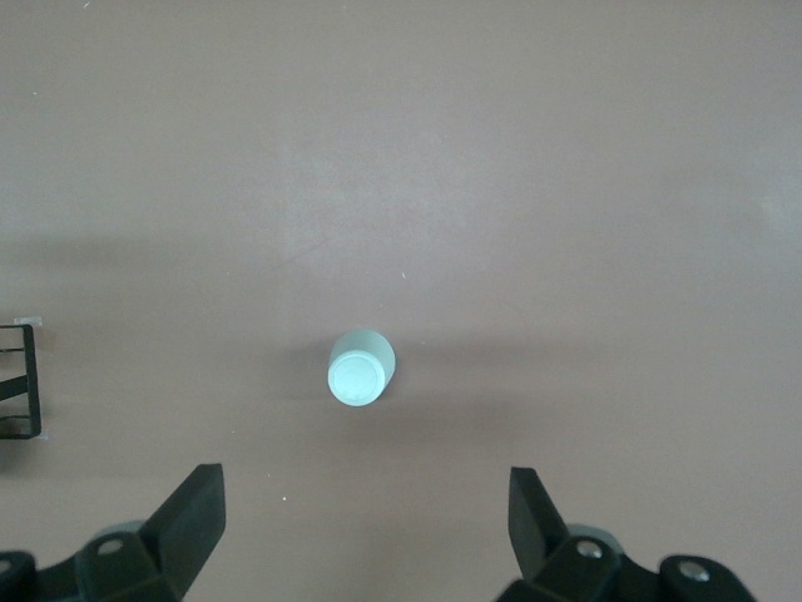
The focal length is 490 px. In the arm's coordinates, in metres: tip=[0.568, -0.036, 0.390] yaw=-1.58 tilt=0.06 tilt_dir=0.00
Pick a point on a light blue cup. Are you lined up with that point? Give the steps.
Light blue cup: pixel (364, 356)
Where the gripper would land: (391, 336)
Gap right in the image ≈ -0.026 m
Gap up in the image ≈ -0.009 m
Image right, in the arm's axes = (cos(yaw), sin(yaw)) = (cos(-1.58), sin(-1.58)) = (-0.009, -1.000)
Image up, in the arm's axes = (-sin(yaw), cos(yaw)) = (1.000, -0.009)
Move = gap right × image right + gap up × image up = -0.026 × (-0.009, -1.000) + (-0.009) × (1.000, -0.009) = (-0.009, 0.026) m
Target = tip + move = (0.568, -0.036) + (-0.009, 0.026) = (0.559, -0.010) m
Distance to move = √((-0.009)² + 0.026²) = 0.028 m
Lined up (within 0.02 m)? 0.028 ≥ 0.02, so no
